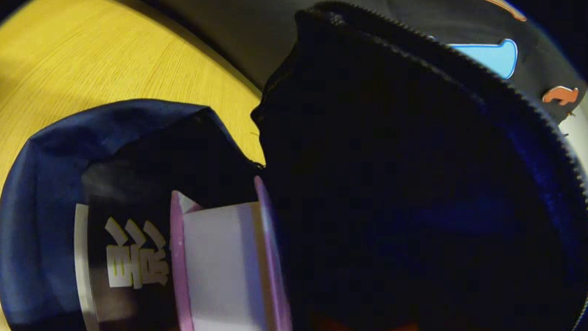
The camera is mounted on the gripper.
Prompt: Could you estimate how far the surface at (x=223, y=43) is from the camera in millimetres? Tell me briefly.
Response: Approximately 348 mm.

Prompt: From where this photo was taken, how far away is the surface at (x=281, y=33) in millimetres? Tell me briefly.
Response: Around 327 mm.

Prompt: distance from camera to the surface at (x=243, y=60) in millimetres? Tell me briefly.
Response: 392 mm or so.

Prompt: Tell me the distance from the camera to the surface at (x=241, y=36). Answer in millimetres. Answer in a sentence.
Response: I'd say 332 mm.

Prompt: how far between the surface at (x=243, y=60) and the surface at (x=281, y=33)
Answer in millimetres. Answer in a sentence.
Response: I'd say 99 mm.

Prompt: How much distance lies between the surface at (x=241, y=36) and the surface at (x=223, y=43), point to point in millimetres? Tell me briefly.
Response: Around 38 mm, point to point.

